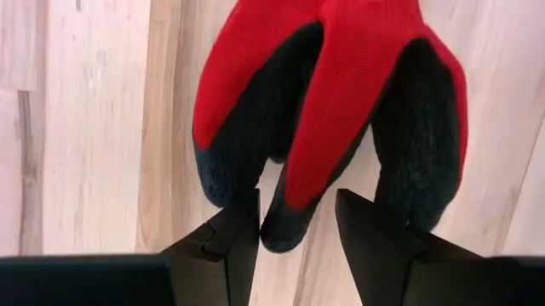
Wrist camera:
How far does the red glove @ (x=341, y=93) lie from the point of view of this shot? 7.8 centimetres
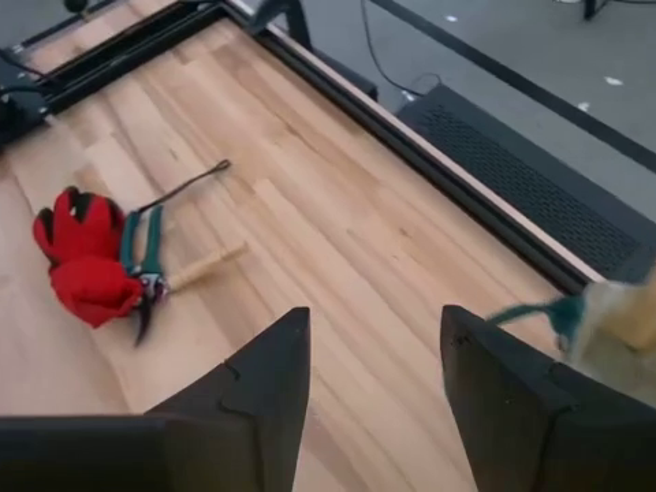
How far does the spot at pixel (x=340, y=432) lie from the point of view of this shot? 38.3 centimetres
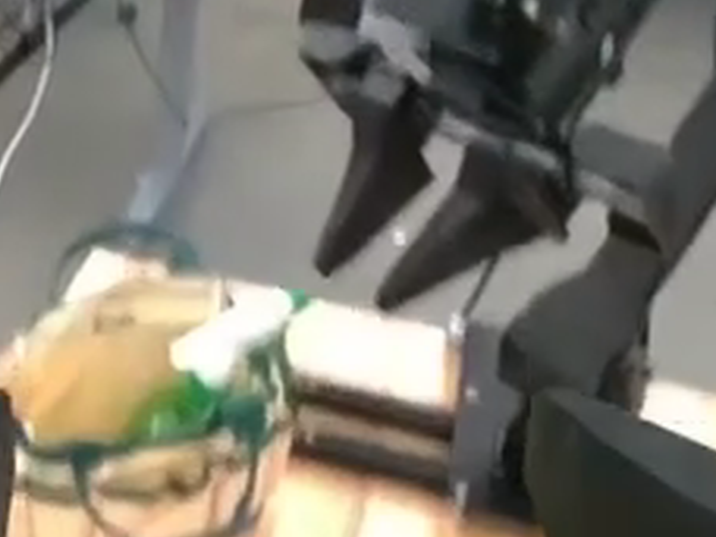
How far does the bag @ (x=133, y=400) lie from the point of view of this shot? 64.8 centimetres
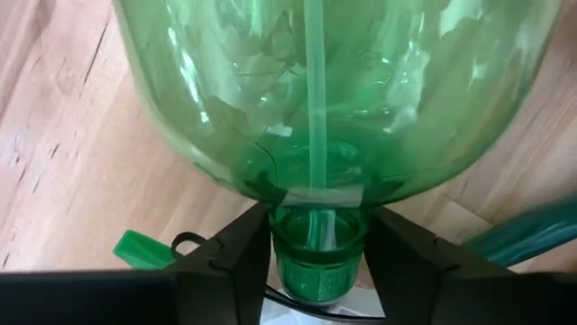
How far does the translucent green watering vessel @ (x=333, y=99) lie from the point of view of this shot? 10.7 centimetres
